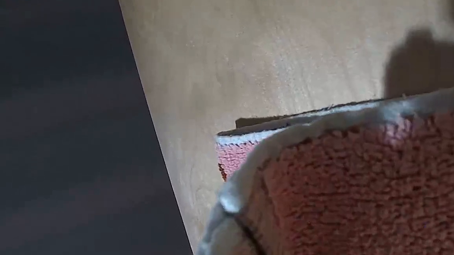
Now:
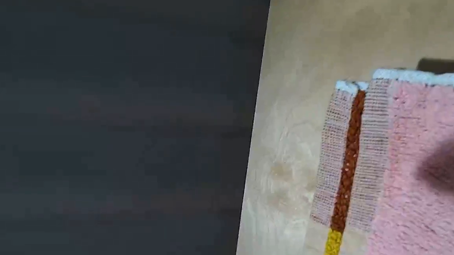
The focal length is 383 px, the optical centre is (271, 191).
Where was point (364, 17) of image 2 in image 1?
[197, 92]
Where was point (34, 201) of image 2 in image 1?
out of view
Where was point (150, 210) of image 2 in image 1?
out of view
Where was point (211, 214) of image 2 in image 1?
out of view
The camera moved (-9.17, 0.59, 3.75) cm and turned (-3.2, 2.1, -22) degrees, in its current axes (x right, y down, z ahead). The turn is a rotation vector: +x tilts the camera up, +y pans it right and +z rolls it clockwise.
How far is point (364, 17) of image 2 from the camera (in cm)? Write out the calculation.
Match in image 1: (197, 92)
Lens distortion: too large to triangulate
Depth ≈ 24.3 cm
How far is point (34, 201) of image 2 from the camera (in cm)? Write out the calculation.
Match in image 1: out of view, so can't triangulate
Depth ≈ 77.5 cm
